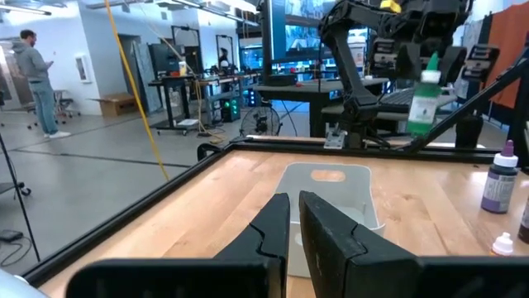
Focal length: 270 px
Figure out the length of the green-tipped bottle located at (x=423, y=108).
~12.2 centimetres
camera to the green-tipped bottle located at (x=423, y=108) distance pls
~39.8 centimetres
